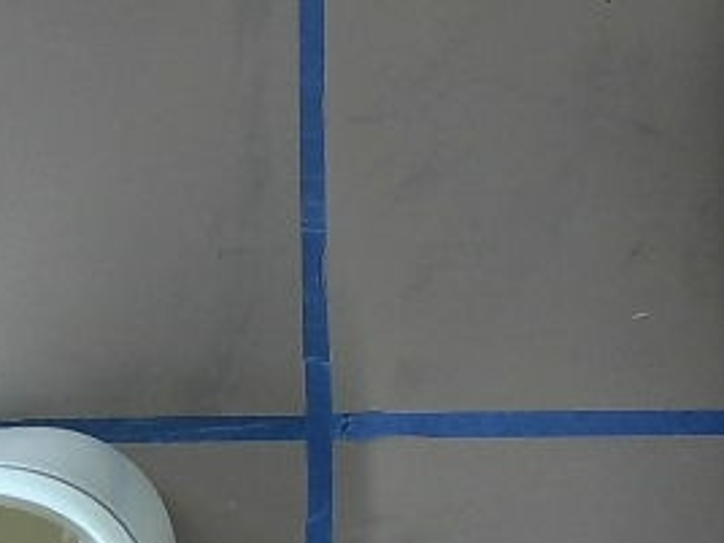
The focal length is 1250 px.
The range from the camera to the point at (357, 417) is 0.491 m.
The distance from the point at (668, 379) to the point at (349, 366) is 0.124 m.
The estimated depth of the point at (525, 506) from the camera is 0.496 m.
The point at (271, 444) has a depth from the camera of 0.488 m.
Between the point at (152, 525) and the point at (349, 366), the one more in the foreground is the point at (152, 525).
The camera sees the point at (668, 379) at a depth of 0.499 m.
